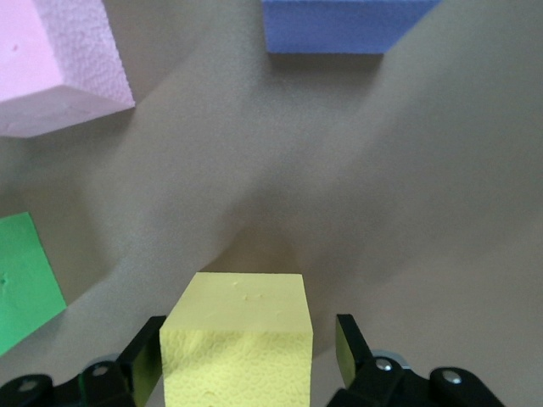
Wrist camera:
1. Please report the distance between the lens and the yellow cube seen at x=237, y=344. Use a full sentence.
The camera depth at the yellow cube seen at x=237, y=344 is 0.123 metres.
2. Identify whichever of the point at x=507, y=83 and the point at x=283, y=362 lies farther from the camera. Use a full sentence.
Of the point at x=507, y=83 and the point at x=283, y=362, the one sitting further away is the point at x=507, y=83.
3. Distance of the point at x=32, y=358 relative to the yellow cube seen at x=237, y=344? Use a full sentence.
The segment joining the yellow cube seen at x=237, y=344 and the point at x=32, y=358 has a length of 0.156 metres.
4. please estimate depth for the point at x=206, y=185
Use a full sentence.
In camera coordinates, the point at x=206, y=185 has a depth of 0.177 metres.
5. Find the depth of the point at x=376, y=157. Use a full sentence.
The estimated depth of the point at x=376, y=157 from the camera is 0.173 metres.
6. Estimate the distance from the camera to the point at x=525, y=195. Use a full sentence.
From where the picture was taken, the point at x=525, y=195 is about 0.177 metres away.
7. In this photo, does the point at x=32, y=358 lie less than 0.086 metres from the point the shot was taken from?
no
